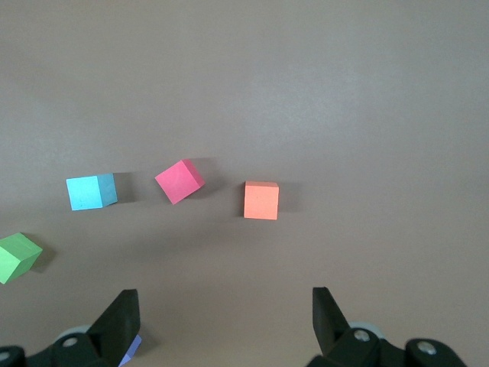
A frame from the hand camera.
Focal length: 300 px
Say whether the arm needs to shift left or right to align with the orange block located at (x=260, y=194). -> right
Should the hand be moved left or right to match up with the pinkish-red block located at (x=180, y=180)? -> left
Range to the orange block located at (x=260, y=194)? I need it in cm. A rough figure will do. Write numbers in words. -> fifty-two centimetres
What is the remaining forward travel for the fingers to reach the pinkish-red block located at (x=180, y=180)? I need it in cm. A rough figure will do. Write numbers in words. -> thirty-six centimetres
